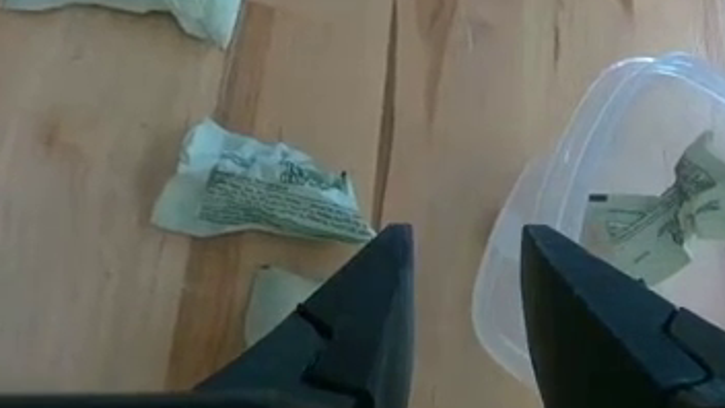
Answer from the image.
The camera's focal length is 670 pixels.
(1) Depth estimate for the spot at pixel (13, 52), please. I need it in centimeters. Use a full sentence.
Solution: The spot at pixel (13, 52) lies at roughly 15.8 centimeters from the camera.
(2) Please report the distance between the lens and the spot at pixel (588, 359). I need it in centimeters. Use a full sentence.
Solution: Relative to the camera, the spot at pixel (588, 359) sits at a depth of 8.0 centimeters.
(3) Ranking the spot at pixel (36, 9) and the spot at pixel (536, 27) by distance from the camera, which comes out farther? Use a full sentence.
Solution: In this photo, of the spot at pixel (36, 9) and the spot at pixel (536, 27), the more distant one is the spot at pixel (536, 27).
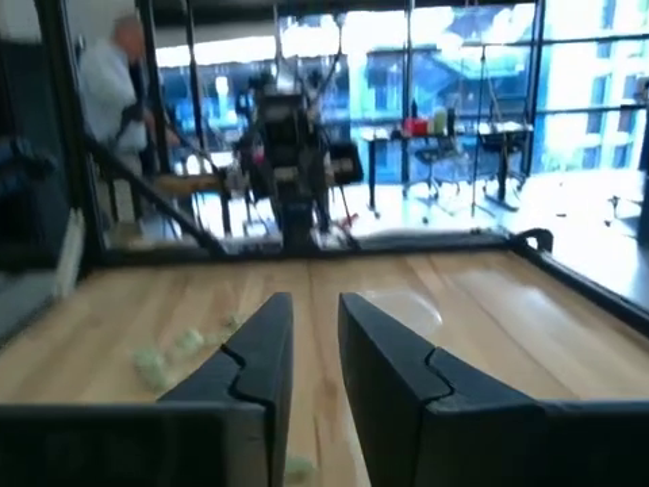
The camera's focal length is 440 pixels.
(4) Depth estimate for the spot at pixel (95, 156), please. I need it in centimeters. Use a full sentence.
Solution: The spot at pixel (95, 156) lies at roughly 68.9 centimeters from the camera.
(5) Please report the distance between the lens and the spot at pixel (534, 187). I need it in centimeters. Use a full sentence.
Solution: Relative to the camera, the spot at pixel (534, 187) sits at a depth of 423.9 centimeters.
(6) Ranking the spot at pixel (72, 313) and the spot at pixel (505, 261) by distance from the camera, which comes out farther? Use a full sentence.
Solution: In this photo, of the spot at pixel (72, 313) and the spot at pixel (505, 261), the more distant one is the spot at pixel (505, 261).
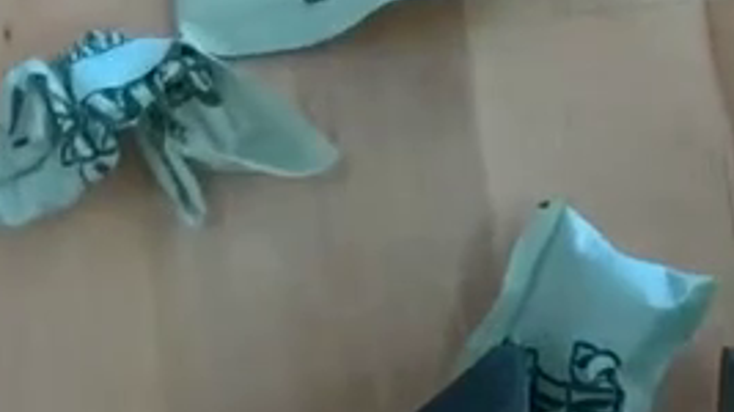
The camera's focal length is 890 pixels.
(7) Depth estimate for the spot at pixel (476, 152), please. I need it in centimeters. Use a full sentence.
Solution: The spot at pixel (476, 152) lies at roughly 11.2 centimeters from the camera.
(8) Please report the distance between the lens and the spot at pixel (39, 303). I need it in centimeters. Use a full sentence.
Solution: Relative to the camera, the spot at pixel (39, 303) sits at a depth of 12.2 centimeters.
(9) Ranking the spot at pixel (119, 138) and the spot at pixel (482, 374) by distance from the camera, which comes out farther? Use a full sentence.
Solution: In this photo, of the spot at pixel (119, 138) and the spot at pixel (482, 374), the more distant one is the spot at pixel (119, 138).
